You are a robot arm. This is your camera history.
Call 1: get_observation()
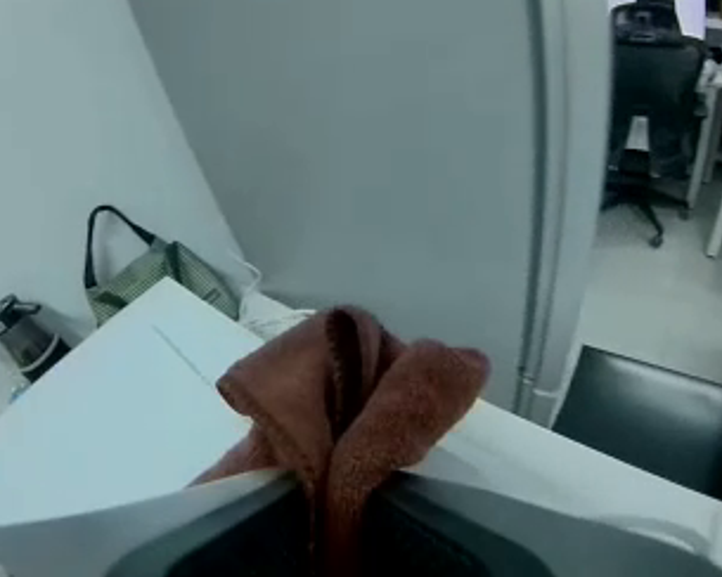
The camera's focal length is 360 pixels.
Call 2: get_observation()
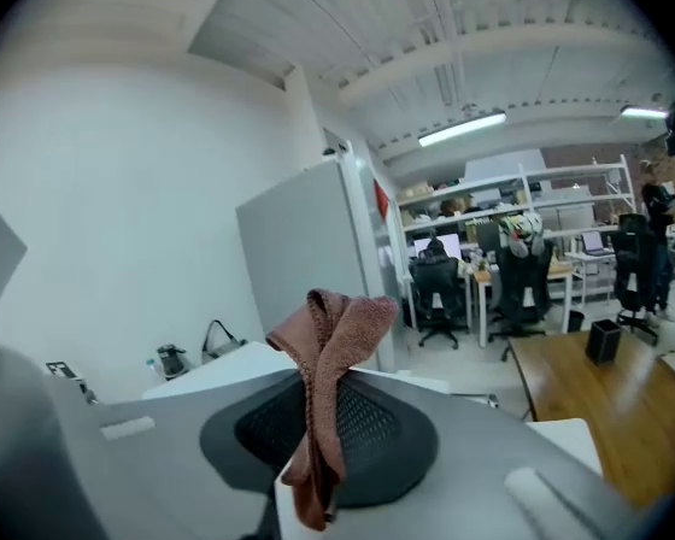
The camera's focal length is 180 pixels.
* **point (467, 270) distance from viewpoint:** 202.9 centimeters
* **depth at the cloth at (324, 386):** 8.6 centimeters
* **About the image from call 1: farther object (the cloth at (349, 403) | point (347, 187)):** point (347, 187)
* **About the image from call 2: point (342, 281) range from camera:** 58.3 centimeters
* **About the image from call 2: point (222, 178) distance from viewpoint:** 79.7 centimeters
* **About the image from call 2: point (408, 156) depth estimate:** 290.0 centimeters
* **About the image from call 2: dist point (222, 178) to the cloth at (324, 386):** 106.8 centimeters
